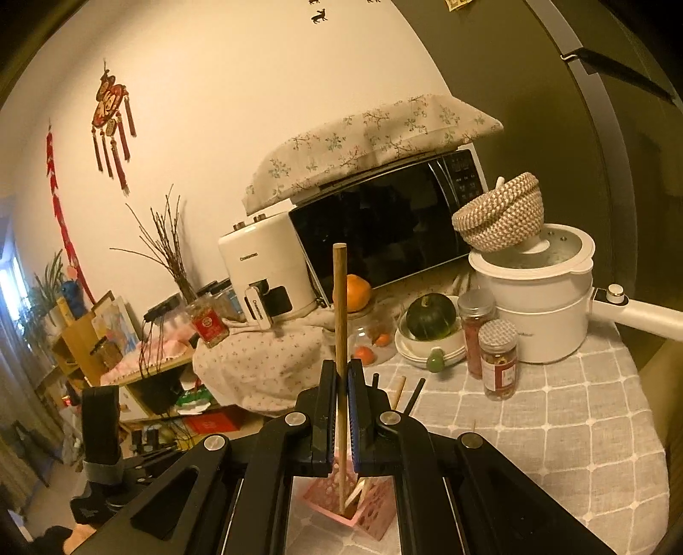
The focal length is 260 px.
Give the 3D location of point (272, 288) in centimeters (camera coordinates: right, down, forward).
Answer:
(-18.6, -3.1, 66.8)

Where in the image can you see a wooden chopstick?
(340, 307)

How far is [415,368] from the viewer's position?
1.595 ft

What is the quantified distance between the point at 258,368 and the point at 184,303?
564 mm

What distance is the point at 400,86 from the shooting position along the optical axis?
0.67 m

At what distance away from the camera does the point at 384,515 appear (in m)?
0.22

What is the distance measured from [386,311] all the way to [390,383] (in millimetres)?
166

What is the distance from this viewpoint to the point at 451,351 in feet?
1.37

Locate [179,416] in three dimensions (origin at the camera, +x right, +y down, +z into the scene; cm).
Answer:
(-71.6, 51.0, 90.3)

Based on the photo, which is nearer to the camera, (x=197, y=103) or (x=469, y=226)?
(x=469, y=226)

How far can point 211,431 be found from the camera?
3.191 ft

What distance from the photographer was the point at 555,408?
26.0 centimetres

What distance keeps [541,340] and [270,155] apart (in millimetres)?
606

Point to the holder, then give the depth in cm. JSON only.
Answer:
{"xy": [373, 514], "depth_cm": 20.5}

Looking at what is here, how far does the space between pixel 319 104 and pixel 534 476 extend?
1.06 metres

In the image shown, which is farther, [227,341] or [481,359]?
[227,341]

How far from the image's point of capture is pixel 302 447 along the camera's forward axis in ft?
0.23

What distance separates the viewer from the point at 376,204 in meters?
0.53

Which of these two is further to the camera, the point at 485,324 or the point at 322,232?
the point at 322,232
